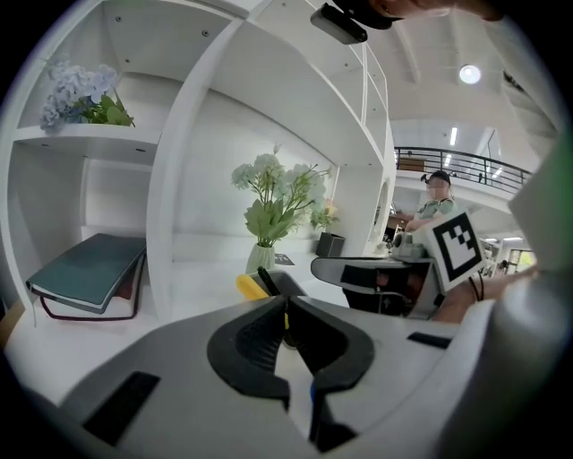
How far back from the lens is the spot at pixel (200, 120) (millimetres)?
About 273 millimetres.
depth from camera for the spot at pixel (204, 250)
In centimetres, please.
36.5 centimetres or so.
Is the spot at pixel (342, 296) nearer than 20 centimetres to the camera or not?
no
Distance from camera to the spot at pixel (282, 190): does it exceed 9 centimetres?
yes
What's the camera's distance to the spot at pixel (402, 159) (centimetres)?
Approximately 327.4 centimetres.
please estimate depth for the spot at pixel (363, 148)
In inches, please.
Approximately 17.1 inches.
